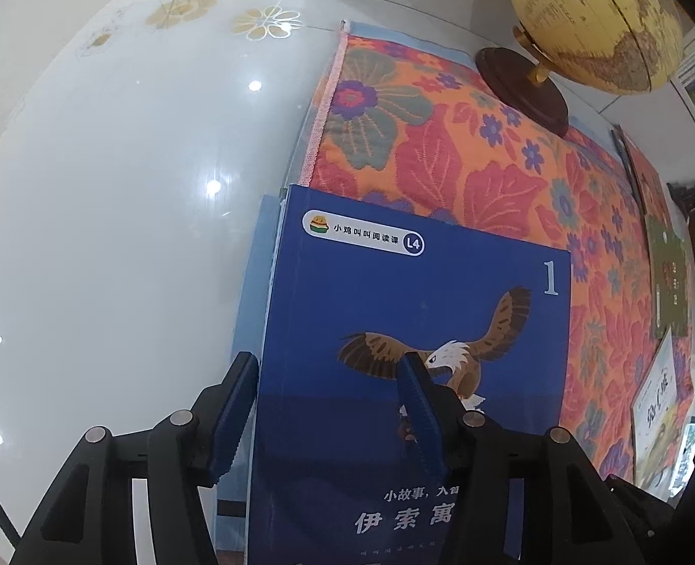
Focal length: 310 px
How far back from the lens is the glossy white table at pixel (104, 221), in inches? About 6.0 in from the camera.
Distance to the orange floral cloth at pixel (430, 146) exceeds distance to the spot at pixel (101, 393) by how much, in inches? About 2.5 in.
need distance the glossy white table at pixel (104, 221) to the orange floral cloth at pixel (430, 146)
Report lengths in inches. Best guess: 8.9 in.
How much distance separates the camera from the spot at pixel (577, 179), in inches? The depth is 9.1 in.
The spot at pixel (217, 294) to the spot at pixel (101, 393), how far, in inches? Around 3.9 in.
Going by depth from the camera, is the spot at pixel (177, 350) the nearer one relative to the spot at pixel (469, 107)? yes
